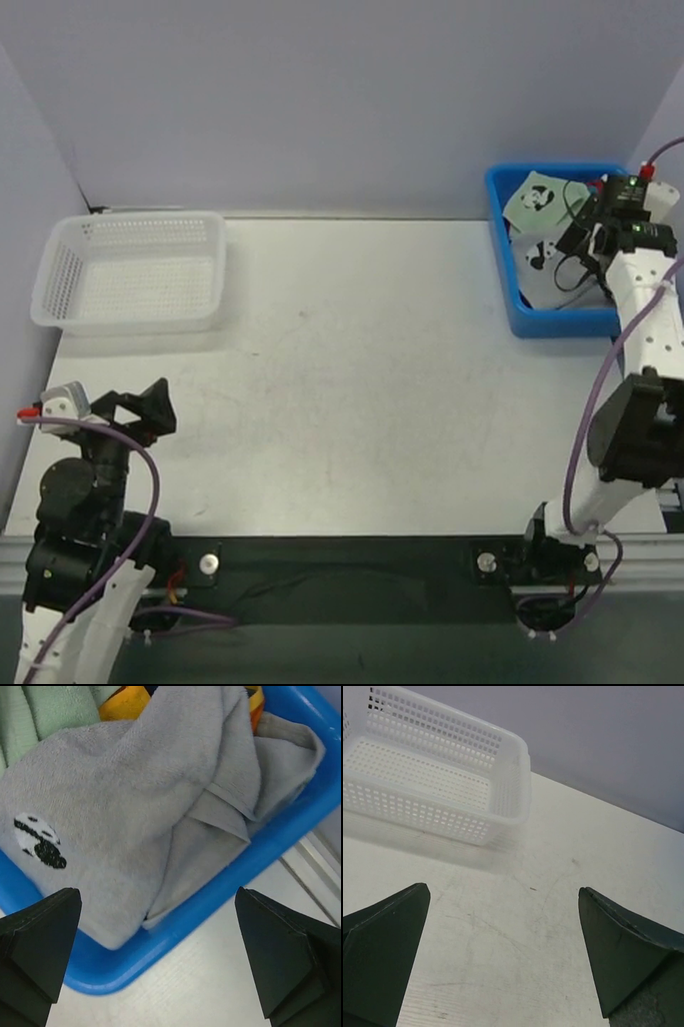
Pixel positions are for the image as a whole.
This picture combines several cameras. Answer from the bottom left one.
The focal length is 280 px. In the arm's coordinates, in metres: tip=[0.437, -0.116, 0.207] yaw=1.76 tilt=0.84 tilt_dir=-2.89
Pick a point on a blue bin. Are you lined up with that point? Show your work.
Blue bin: at (217, 895)
Where the gripper would land if lowered vertically: (161, 875)
Error right in the picture ≈ 0.046 m
Error up in the picture ≈ -0.015 m
Picture right, in the arm's axes = (cos(yaw), sin(yaw)) = (cos(1.76), sin(1.76)) = (-0.188, 0.982)
Picture up, in the arm's axes = (-sin(yaw), cos(yaw)) = (-0.982, -0.188)
Move = error right × picture right + error up × picture up = 0.046 × (-0.188, 0.982) + (-0.015) × (-0.982, -0.188) = (0.006, 0.048) m
New position = tip + move = (0.437, -0.116) + (0.006, 0.048) = (0.443, -0.068) m
Length of the move = √(0.006² + 0.048²) = 0.048 m
Lined up (within 0.02 m)? 0.048 ≥ 0.02, so no
